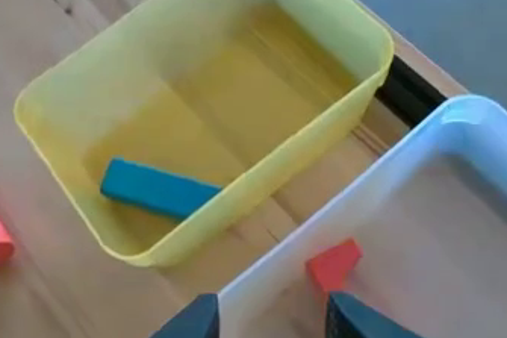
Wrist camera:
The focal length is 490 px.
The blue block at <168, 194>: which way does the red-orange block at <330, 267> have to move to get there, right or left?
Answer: left
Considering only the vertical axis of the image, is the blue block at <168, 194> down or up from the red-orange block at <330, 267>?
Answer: up
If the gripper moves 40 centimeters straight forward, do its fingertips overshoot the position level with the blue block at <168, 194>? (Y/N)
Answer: Y
